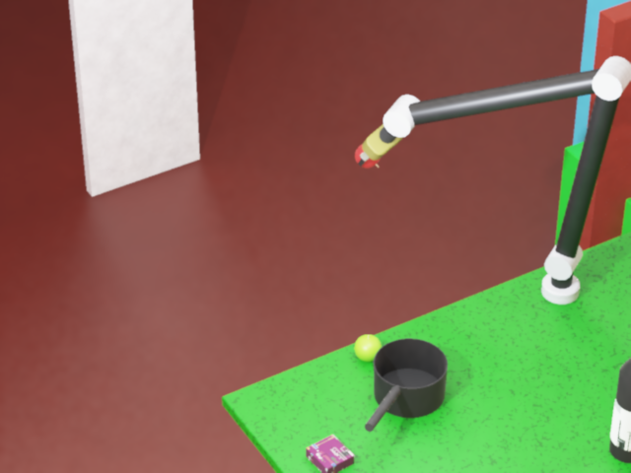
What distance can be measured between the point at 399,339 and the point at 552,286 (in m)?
0.466

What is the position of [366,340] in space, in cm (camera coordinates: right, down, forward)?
(11.9, 24.3, 454.1)

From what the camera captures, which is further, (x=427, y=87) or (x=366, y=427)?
(x=427, y=87)

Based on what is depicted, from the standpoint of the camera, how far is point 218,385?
5658 mm

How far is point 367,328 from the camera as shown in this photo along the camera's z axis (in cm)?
585.2

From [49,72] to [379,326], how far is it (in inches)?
69.90

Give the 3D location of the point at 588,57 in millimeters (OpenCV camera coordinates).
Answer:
(853, -560, 6072)

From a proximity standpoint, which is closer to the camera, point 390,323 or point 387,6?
point 390,323

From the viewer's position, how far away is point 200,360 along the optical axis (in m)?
5.744

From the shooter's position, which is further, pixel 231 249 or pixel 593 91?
pixel 231 249

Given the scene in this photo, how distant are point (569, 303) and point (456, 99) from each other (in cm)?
62.7

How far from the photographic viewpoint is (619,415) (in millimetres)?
4242

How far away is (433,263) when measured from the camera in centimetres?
608.9

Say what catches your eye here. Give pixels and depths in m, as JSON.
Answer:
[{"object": "pot", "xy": [408, 379], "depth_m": 4.515}]

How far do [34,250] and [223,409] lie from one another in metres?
0.953

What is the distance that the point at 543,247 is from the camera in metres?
6.150

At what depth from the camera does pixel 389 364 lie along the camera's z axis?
4.520 meters

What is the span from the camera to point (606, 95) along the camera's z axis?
430.9 cm
